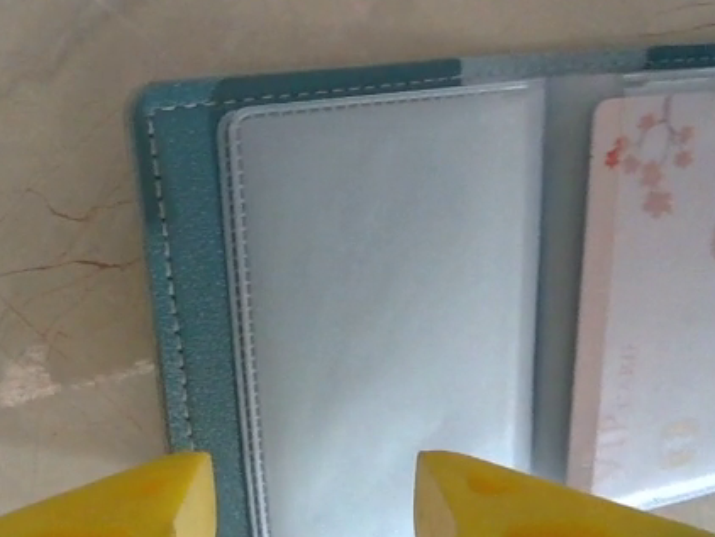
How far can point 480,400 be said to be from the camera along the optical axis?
134 millimetres

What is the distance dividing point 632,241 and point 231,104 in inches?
3.12

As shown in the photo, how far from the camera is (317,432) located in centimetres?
12.3

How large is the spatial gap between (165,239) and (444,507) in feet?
0.197

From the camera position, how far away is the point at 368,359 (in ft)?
0.403

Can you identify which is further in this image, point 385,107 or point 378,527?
point 378,527

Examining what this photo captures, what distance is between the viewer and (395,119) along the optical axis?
112mm

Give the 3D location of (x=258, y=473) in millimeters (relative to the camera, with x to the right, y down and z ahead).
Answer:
(-18, 37, 121)

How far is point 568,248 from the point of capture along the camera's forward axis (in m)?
0.128

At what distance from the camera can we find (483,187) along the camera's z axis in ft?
0.396

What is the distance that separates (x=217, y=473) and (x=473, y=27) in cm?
9.3

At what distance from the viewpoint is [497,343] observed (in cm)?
13.1

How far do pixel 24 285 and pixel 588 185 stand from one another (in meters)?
0.101

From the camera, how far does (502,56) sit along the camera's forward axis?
12.1cm

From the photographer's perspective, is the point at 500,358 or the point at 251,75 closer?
the point at 251,75

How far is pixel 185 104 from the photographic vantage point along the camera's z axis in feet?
0.334

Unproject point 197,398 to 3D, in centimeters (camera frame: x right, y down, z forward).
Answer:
(-2.8, 2.3, 11.5)

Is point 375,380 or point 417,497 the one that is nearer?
point 417,497

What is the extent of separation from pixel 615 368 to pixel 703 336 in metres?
0.022

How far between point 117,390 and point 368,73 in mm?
73

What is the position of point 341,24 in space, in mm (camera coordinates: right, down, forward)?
(-3, -42, 113)
